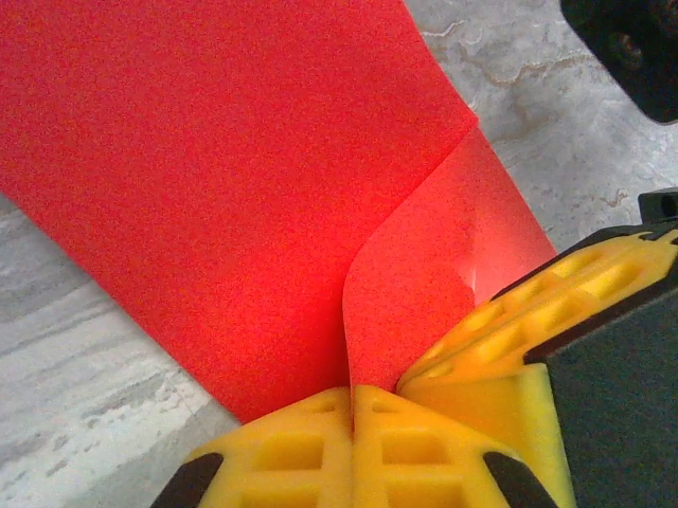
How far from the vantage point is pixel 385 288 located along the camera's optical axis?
0.101 m

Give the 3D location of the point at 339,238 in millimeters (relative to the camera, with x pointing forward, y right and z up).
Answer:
(97, -1, 4)

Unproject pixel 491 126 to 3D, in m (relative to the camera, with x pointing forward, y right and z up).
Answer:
(0.122, 0.043, 0.038)

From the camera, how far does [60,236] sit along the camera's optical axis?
0.237 ft

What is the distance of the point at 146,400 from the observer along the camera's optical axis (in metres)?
0.077

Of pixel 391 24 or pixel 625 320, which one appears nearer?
pixel 625 320

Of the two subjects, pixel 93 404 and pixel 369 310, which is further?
pixel 369 310

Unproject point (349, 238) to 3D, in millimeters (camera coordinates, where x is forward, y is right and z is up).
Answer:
(98, 1, 4)

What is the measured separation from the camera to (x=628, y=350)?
0.063m

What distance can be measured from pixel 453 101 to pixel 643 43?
4.3 centimetres

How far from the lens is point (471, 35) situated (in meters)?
0.120

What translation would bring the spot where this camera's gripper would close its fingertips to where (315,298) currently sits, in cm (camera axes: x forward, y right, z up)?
(0.0, -0.8, 2.5)

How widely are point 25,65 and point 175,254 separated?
0.041 meters

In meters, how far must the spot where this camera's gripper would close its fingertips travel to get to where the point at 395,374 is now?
0.015

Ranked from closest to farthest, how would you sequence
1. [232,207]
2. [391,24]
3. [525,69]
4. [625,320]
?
[625,320] → [232,207] → [391,24] → [525,69]

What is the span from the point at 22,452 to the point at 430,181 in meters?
0.101

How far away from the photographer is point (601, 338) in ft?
0.209

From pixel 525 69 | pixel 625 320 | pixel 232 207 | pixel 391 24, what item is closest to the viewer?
pixel 625 320

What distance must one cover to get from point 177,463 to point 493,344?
0.218ft

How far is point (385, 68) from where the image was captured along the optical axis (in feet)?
0.346

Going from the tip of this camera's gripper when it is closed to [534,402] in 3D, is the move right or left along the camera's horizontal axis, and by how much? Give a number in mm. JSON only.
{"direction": "right", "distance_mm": 30}

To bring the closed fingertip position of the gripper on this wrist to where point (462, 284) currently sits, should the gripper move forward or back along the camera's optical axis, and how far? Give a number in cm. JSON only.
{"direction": "forward", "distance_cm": 2.0}

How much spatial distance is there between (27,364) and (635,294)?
0.101 m

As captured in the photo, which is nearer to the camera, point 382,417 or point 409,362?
point 382,417

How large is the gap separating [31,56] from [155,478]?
3.11 inches

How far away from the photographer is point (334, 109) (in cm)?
9.8

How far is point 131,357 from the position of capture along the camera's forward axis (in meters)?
0.076
